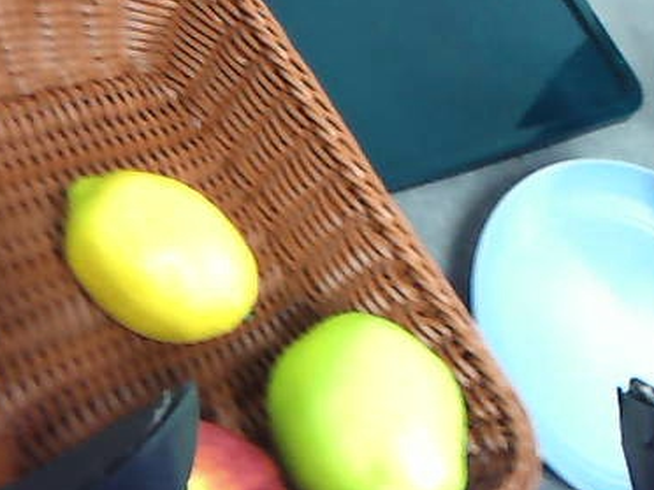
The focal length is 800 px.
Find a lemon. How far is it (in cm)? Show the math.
Pixel: (162, 255)
Edges: (79, 177), (233, 331)
Apparent size = sqrt((233 - 79)^2 + (331 - 177)^2) = 218 px
True size ≈ 8.3 cm
Distance from the camera = focal length * true size / apparent size = 800 * 8.3 / 218 = 30.5 cm
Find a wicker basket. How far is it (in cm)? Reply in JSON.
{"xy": [50, 36], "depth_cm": 35.1}
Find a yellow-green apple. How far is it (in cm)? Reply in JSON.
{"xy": [368, 427], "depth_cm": 27.0}
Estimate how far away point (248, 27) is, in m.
0.361
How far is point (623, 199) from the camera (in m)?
0.485
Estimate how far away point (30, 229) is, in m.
0.331
